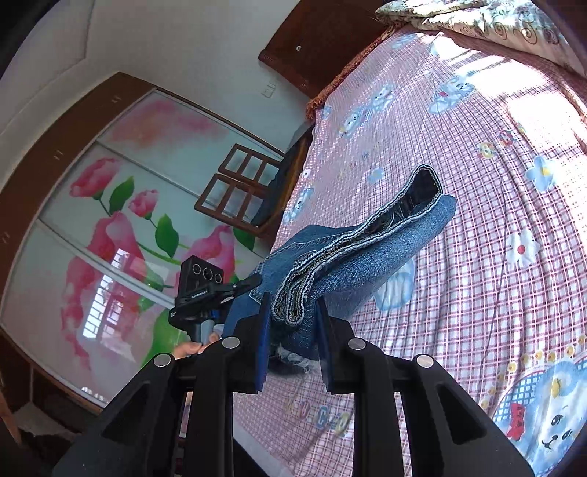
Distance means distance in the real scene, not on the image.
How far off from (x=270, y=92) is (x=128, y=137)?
4.291 feet

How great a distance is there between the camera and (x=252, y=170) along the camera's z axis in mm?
1747

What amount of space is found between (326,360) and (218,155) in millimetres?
2074

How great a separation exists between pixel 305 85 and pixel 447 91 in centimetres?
138.4

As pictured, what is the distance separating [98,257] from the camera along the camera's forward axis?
3.671ft

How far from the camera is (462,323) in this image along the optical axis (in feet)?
0.589

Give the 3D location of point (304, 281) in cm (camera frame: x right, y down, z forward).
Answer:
(0.6, 1.9, 12.0)

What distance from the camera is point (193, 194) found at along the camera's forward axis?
1621 mm

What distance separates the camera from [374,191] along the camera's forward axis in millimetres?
441

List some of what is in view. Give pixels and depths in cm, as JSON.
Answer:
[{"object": "jeans", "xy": [367, 257], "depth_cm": 12.1}, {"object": "flowered wardrobe door", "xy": [128, 219], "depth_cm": 130.5}, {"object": "bedsheet", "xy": [477, 257], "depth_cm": 19.7}]

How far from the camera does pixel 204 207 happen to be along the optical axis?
1320 millimetres

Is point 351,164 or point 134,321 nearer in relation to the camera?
point 351,164

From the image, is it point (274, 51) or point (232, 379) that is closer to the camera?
point (232, 379)

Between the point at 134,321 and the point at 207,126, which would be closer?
the point at 134,321

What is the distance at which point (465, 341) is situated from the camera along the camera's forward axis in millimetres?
167

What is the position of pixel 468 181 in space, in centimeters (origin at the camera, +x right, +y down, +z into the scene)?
(24.8, -9.1, 24.1)

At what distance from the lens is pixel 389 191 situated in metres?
0.395

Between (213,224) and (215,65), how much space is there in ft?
4.781
